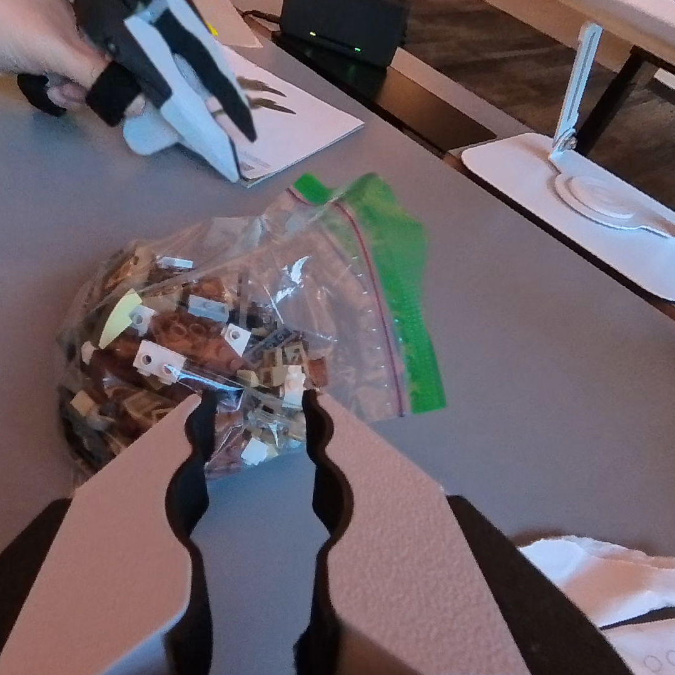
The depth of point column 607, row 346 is 37 centimetres.
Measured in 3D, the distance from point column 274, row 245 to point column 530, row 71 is 412 centimetres.
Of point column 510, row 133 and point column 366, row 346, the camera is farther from point column 510, row 133.
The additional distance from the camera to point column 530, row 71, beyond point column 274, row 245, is 361 centimetres.
